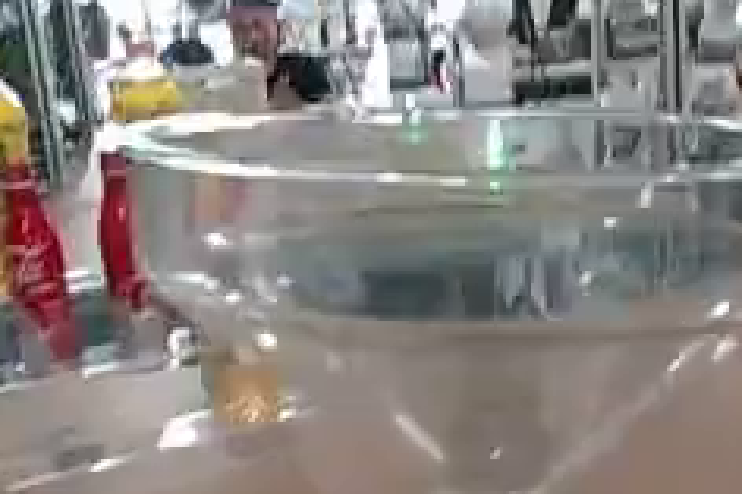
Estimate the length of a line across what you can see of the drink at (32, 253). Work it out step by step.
True span ~ 19.4 cm
Edge pixels: (15, 165), (52, 357)
Span in pixels = sqrt((52 - 15)**2 + (357 - 165)**2) = 196 px
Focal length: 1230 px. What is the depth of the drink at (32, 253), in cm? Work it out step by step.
Depth = focal length * true span / span in pixels = 1230 * 19.4 / 196 = 121.7 cm
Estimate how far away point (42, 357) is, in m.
1.222
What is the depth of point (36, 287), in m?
1.179
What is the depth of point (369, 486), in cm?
102.0
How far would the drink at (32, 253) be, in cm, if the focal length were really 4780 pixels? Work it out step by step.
Depth = focal length * true span / span in pixels = 4780 * 19.4 / 196 = 473.1 cm
